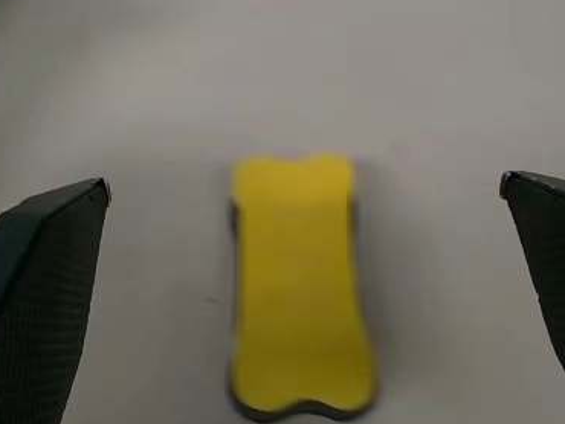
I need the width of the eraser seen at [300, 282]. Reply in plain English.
1.2 inches or so.

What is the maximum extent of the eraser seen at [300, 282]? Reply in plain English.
It measures roughly 2.5 inches.

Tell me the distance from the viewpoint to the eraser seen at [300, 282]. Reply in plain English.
It's 6.0 inches away.

